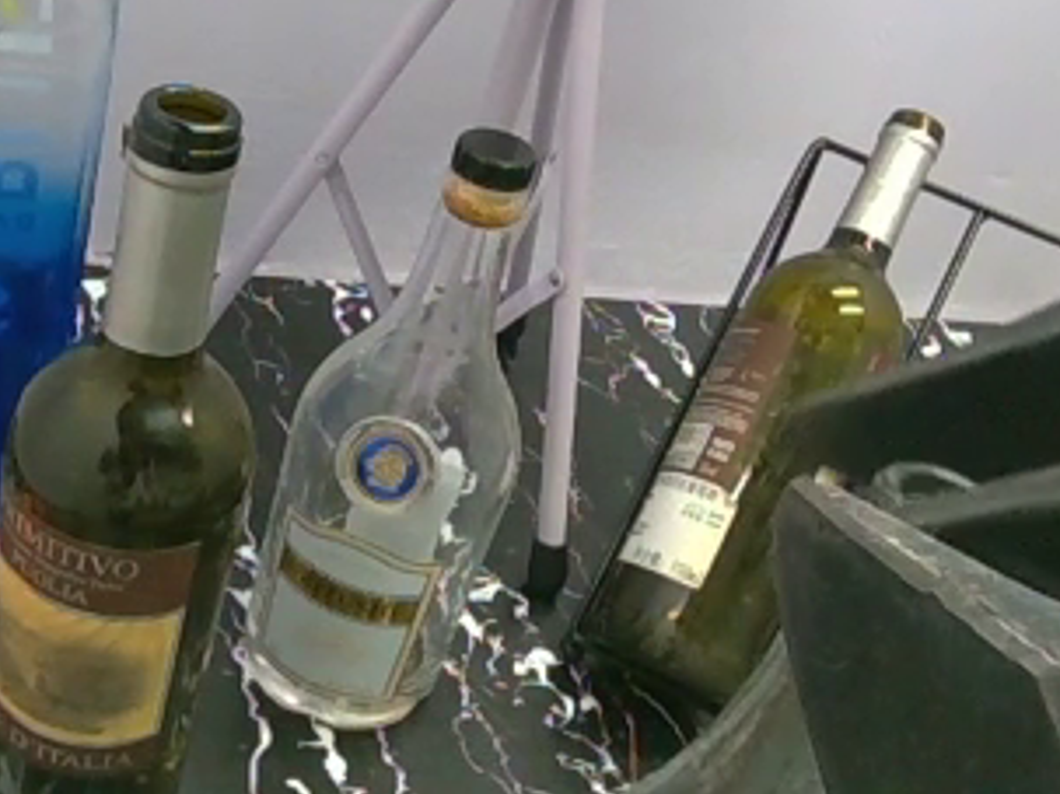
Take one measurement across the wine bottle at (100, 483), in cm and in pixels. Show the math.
True span ≈ 6.8 cm
Endpoints: (8, 466), (242, 511)
Apparent span = √((242 - 8)² + (511 - 466)²) = 238 px
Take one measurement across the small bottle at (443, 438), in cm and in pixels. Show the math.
True span ≈ 8.5 cm
Endpoints: (309, 385), (517, 468)
Apparent span = √((517 - 309)² + (468 - 385)²) = 224 px
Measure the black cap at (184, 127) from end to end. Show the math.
True span ≈ 2.6 cm
Endpoints: (135, 117), (238, 138)
Apparent span = √((238 - 135)² + (138 - 117)²) = 105 px
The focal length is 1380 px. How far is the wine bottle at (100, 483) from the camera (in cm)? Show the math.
Depth = focal length × true span / apparent span = 1380 × 6.8 / 238 = 39.4 cm
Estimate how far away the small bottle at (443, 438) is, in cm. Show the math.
Depth = focal length × true span / apparent span = 1380 × 8.5 / 224 = 52.4 cm
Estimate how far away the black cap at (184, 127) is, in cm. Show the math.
Depth = focal length × true span / apparent span = 1380 × 2.6 / 105 = 34.2 cm
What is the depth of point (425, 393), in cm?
49.3
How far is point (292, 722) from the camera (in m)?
0.568
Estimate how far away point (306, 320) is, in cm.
82.1
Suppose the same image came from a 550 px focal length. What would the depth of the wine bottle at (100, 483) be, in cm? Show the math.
Depth = focal length × true span / apparent span = 550 × 6.8 / 238 = 15.7 cm
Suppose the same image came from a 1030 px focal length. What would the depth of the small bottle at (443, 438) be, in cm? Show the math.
Depth = focal length × true span / apparent span = 1030 × 8.5 / 224 = 39.1 cm
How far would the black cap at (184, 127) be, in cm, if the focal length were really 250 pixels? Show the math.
Depth = focal length × true span / apparent span = 250 × 2.6 / 105 = 6.2 cm
